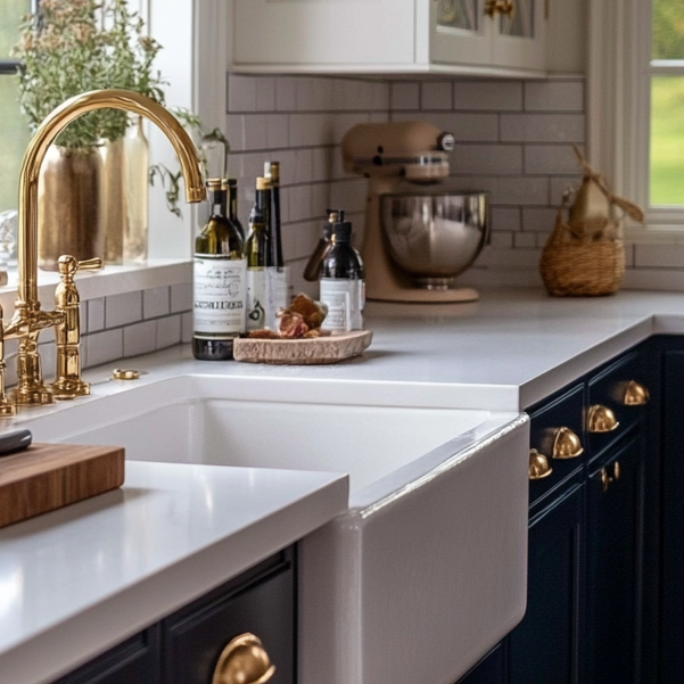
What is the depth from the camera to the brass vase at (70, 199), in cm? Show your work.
Edge pixels: (54, 145), (54, 269)
Actual size across the line of sight ≈ 20.7 cm
Size in pixels = 269 - 145 = 124 px
Focal length ≈ 1820 px
Depth = focal length * actual size / size in pixels = 1820 * 20.7 / 124 = 303.8 cm
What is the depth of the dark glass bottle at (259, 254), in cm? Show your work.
Edge pixels: (257, 179), (258, 330)
Actual size across the line of sight ≈ 26.4 cm
Size in pixels = sqrt((258 - 257)^2 + (330 - 179)^2) = 151 px
Depth = focal length * actual size / size in pixels = 1820 * 26.4 / 151 = 318.2 cm
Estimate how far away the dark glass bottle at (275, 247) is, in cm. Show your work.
Edge pixels: (268, 160), (274, 325)
Actual size across the line of sight ≈ 29.0 cm
Size in pixels = sqrt((274 - 268)^2 + (325 - 160)^2) = 165 px
Depth = focal length * actual size / size in pixels = 1820 * 29.0 / 165 = 319.9 cm
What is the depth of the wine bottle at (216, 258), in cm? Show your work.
Edge pixels: (219, 178), (217, 360)
Actual size across the line of sight ≈ 30.6 cm
Size in pixels = sqrt((219 - 217)^2 + (360 - 178)^2) = 182 px
Depth = focal length * actual size / size in pixels = 1820 * 30.6 / 182 = 306.0 cm
